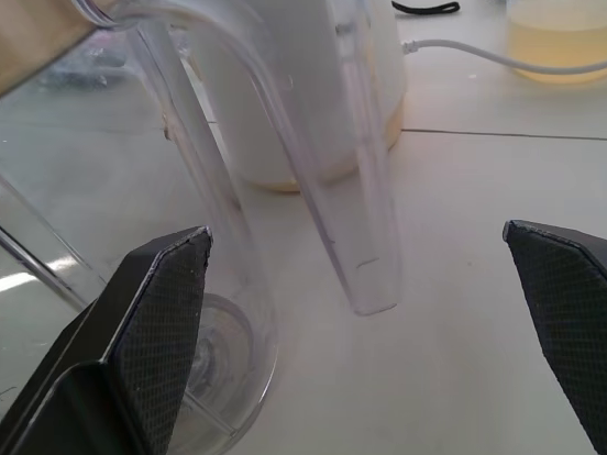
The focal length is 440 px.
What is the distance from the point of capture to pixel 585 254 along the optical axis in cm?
7.5

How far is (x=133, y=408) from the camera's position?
0.207 ft

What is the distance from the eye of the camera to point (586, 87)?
276 mm

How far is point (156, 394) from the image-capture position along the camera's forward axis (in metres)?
0.07

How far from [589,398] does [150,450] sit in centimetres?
7.1

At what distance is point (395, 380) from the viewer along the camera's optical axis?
177 mm

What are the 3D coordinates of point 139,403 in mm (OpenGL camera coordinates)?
(-24, -26, -64)

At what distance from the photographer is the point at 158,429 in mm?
70

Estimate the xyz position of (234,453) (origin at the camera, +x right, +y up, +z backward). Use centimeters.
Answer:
(-2.8, -9.0, -17.7)

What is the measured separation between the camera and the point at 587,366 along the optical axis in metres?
0.07

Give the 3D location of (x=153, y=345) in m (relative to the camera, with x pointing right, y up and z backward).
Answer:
(-0.024, -0.019, -0.069)

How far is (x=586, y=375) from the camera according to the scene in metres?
0.07

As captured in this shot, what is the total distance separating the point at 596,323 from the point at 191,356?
0.07 metres

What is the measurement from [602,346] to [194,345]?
0.07 meters

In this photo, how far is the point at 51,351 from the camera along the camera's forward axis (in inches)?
2.38
